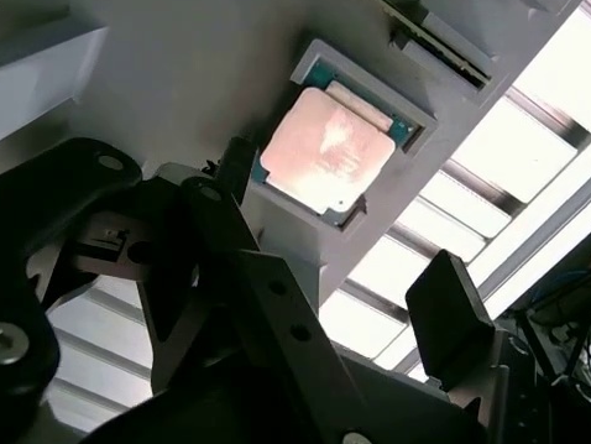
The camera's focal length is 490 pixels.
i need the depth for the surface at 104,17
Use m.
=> 0.188
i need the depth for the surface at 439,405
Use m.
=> 0.086
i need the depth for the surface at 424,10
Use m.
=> 0.179
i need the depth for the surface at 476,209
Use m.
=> 0.227
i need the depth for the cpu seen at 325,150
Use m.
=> 0.193
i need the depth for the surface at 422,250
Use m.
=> 0.240
